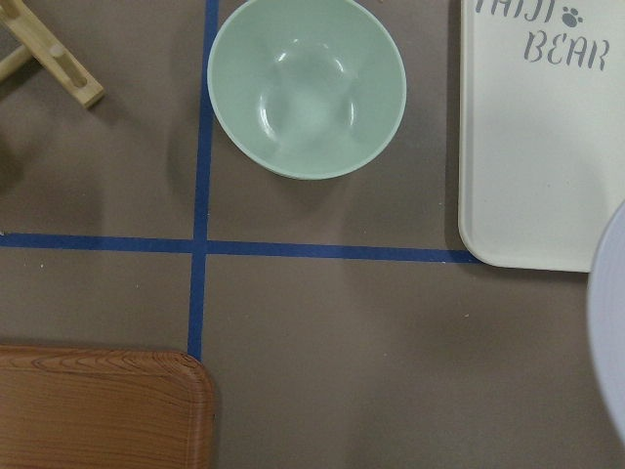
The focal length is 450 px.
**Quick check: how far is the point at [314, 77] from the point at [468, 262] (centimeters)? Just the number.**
18.8

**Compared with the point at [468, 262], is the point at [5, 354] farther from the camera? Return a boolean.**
False

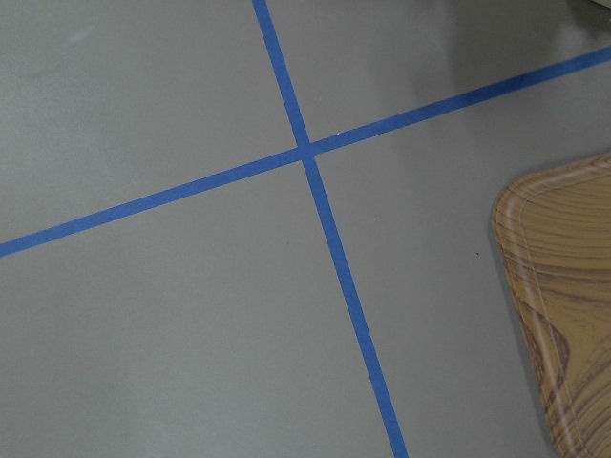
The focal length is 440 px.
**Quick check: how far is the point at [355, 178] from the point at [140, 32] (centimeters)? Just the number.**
20.2

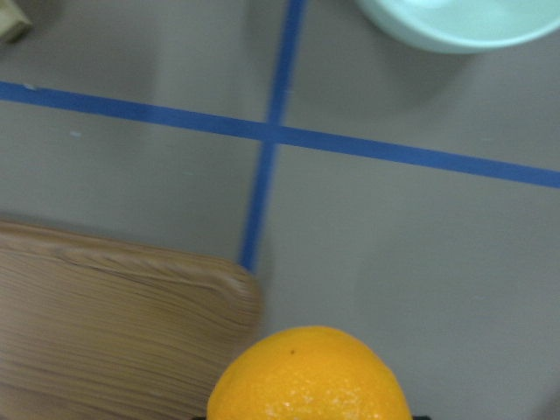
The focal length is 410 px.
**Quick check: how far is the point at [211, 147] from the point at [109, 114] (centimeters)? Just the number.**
6.0

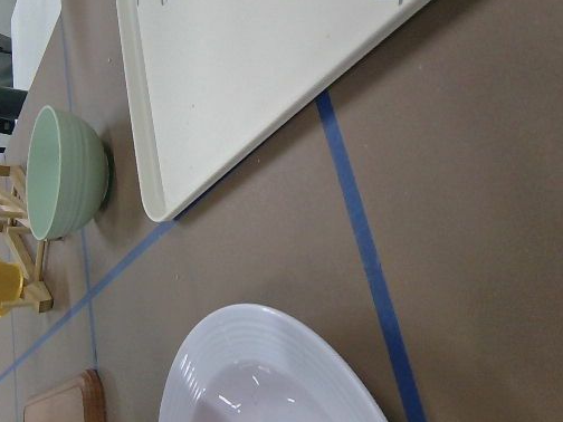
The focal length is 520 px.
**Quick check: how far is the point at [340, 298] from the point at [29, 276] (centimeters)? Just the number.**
59.4

